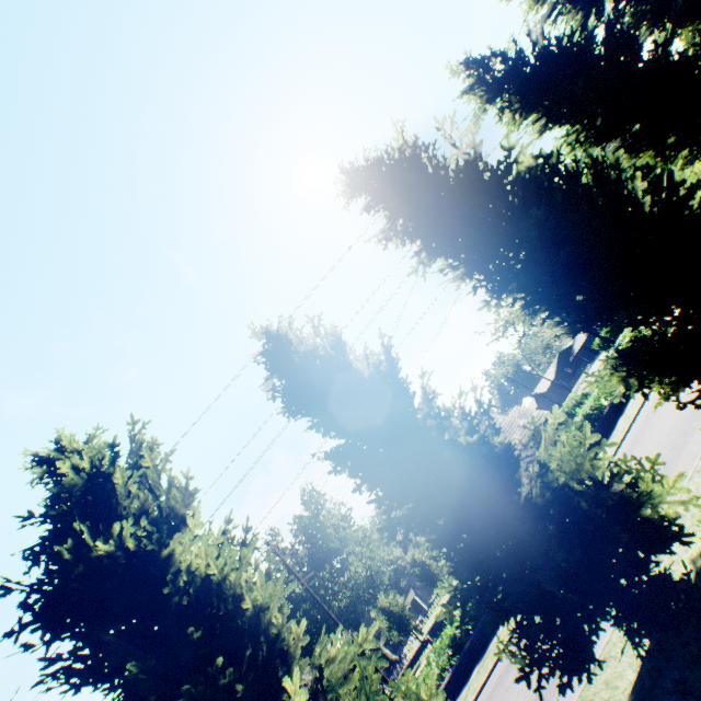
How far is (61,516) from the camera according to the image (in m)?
7.00

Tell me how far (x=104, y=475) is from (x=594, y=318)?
11.0 m

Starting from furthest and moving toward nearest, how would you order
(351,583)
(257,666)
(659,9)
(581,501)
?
1. (351,583)
2. (659,9)
3. (257,666)
4. (581,501)

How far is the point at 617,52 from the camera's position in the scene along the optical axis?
895cm

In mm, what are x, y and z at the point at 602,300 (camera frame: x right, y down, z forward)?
(5160, -1019, 7164)

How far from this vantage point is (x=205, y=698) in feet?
16.3

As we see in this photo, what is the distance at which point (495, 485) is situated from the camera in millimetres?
5844

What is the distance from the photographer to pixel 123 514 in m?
7.27

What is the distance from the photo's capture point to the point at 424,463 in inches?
244

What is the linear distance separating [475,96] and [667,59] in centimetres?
476

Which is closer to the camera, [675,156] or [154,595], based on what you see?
[154,595]

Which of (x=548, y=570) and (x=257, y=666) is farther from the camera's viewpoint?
(x=257, y=666)

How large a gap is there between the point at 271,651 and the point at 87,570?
3.49 m

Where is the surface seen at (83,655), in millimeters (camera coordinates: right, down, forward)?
(-4803, 5494, 6312)

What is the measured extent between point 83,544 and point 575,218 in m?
11.0

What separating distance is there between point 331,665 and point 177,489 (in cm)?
454

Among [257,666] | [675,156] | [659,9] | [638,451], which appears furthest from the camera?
[638,451]

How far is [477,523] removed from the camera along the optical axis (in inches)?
203

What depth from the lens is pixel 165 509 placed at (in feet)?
25.0

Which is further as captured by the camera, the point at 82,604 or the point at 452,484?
the point at 82,604

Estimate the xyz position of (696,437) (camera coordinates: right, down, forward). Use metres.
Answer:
(10.51, 2.65, 10.66)

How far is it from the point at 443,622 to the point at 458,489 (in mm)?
47272

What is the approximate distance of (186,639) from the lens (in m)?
5.42
